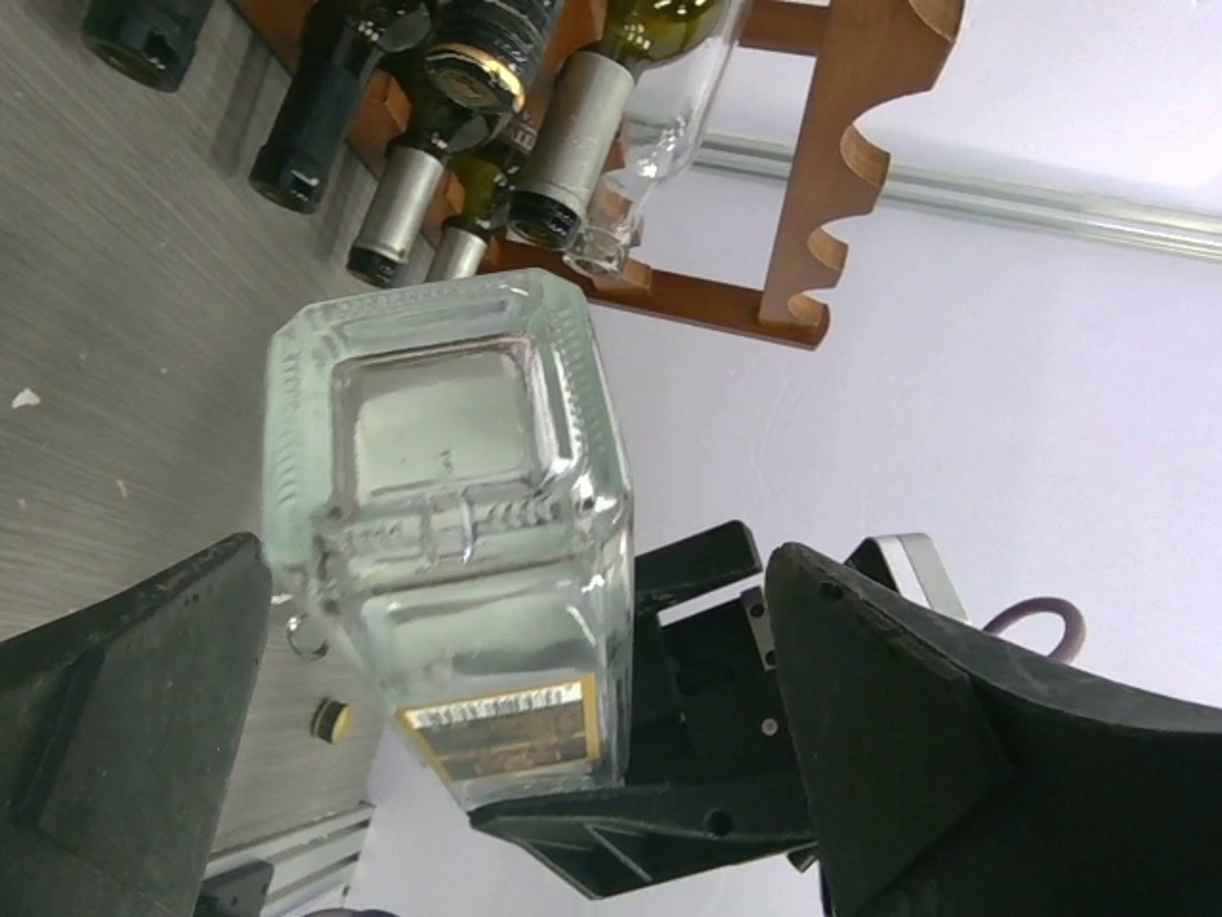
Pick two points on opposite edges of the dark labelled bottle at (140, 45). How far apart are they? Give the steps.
Real span ≈ 3.1 cm
Edge pixels: (86, 45), (195, 45)
Span in pixels = 195 − 86 = 109 px
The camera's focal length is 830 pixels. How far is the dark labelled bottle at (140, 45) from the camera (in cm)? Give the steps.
Distance = focal length × real span / span in pixels = 830 × 3.1 / 109 = 23.6 cm
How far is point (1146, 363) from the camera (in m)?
0.766
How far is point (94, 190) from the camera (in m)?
0.282
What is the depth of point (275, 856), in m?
0.571
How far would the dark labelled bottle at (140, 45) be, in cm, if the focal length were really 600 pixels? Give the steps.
Distance = focal length × real span / span in pixels = 600 × 3.1 / 109 = 17.1 cm
